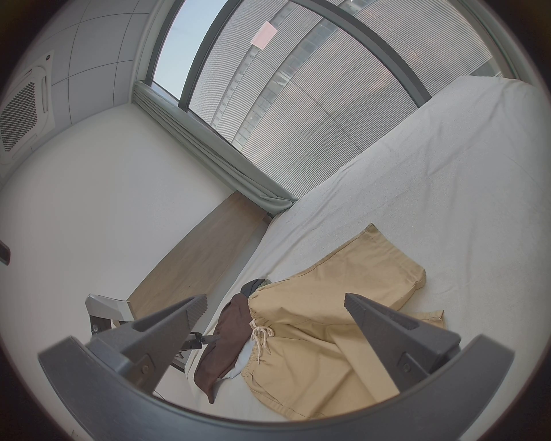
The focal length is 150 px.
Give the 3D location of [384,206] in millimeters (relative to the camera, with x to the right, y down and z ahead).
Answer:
(324, -44, 376)

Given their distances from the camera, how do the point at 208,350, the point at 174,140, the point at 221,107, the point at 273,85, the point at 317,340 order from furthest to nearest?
the point at 174,140
the point at 221,107
the point at 273,85
the point at 208,350
the point at 317,340

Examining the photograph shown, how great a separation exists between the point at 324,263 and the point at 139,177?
4.865ft

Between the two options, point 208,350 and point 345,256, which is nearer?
point 345,256

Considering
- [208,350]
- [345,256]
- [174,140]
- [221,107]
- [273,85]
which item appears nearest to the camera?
[345,256]

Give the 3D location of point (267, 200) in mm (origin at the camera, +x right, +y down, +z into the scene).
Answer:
(-66, -187, 1353)

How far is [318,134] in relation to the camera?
1015 millimetres

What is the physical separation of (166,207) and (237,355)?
1120 millimetres

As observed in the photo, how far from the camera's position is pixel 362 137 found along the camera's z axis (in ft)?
2.98

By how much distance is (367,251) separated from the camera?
325 millimetres

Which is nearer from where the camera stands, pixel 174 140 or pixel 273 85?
pixel 273 85

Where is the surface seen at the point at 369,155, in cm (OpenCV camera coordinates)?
(54.5, -37.7, 72.0)

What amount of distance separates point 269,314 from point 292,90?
4.336ft

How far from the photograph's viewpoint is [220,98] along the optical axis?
1068 millimetres

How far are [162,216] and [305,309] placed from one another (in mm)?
1173

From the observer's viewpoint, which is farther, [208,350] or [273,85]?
[273,85]

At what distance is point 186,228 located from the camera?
104.3 centimetres

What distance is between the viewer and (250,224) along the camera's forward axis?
1.37 metres

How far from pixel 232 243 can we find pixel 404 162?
46.72 inches

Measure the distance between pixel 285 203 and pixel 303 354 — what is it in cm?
118.1

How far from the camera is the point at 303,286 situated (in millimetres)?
420

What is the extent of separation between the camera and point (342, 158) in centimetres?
105.4

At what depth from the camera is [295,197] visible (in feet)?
4.47
